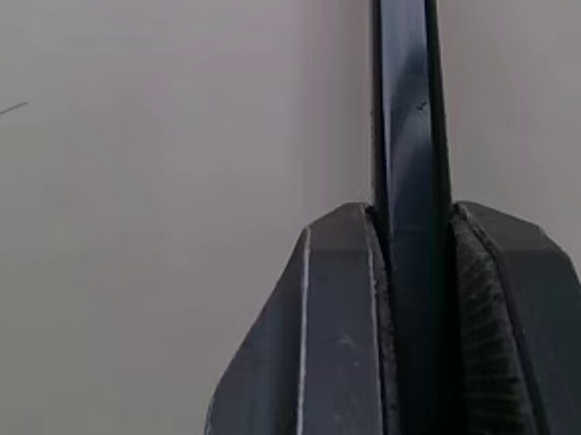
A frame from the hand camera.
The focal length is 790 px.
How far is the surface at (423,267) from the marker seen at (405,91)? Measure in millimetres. about 24 mm
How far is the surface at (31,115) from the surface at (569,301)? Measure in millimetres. about 87 mm
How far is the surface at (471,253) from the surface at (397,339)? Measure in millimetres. about 12 mm
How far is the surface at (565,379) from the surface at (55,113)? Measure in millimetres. about 88 mm
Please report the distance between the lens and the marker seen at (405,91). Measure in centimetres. about 9.8 cm
